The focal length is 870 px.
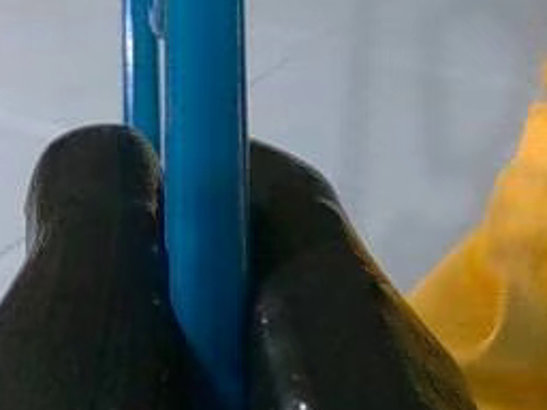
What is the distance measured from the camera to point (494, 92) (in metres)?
0.348

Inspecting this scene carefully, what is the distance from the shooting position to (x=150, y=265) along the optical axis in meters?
0.070

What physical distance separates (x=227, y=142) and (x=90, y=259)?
15 millimetres

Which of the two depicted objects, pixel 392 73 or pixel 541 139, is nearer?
pixel 541 139

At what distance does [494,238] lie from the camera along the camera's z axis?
0.790 ft

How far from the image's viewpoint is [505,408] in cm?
21.1

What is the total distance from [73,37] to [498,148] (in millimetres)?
198

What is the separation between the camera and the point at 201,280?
68 mm

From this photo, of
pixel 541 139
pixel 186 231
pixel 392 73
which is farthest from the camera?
pixel 392 73

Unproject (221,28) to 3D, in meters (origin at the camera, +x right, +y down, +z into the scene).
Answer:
(-0.004, -0.015, 0.073)

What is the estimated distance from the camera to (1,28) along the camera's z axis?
0.405 meters

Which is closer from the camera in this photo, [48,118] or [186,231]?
[186,231]

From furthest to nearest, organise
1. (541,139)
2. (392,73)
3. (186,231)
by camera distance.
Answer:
(392,73)
(541,139)
(186,231)

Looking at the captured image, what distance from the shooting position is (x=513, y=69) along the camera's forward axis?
0.363 m

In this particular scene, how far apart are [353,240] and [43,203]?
0.028 metres

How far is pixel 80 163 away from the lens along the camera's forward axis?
82 mm

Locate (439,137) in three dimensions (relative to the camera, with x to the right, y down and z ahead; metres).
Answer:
(0.057, -0.024, 0.319)

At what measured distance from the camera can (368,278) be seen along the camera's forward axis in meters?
0.071

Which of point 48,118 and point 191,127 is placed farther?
point 48,118

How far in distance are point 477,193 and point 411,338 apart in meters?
0.228

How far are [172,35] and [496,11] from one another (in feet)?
1.209

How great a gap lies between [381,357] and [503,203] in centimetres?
19.8

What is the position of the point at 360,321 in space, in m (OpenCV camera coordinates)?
(0.006, 0.008, 0.067)
